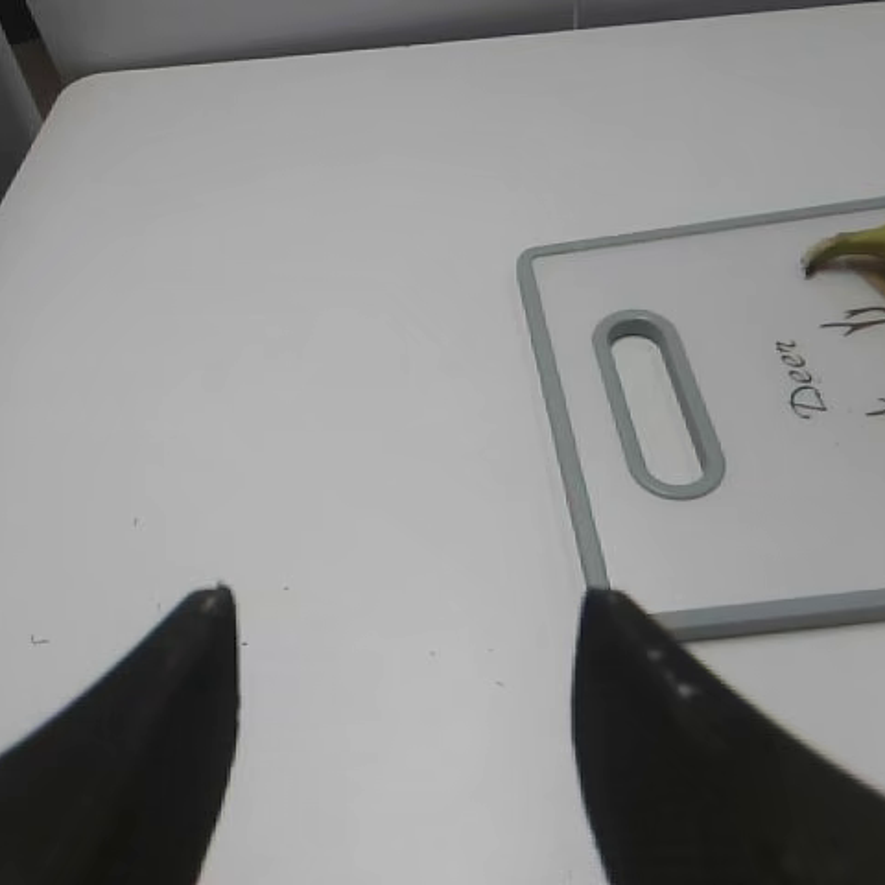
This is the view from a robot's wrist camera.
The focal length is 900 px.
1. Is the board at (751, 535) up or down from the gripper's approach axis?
You'd move down.
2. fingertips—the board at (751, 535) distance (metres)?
Distance is 0.29 m.
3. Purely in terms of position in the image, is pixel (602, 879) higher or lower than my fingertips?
In the image, pixel (602, 879) appears lower than the fingertips.
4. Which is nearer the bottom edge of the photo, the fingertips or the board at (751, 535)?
The fingertips are closer to the bottom edge than the board at (751, 535).
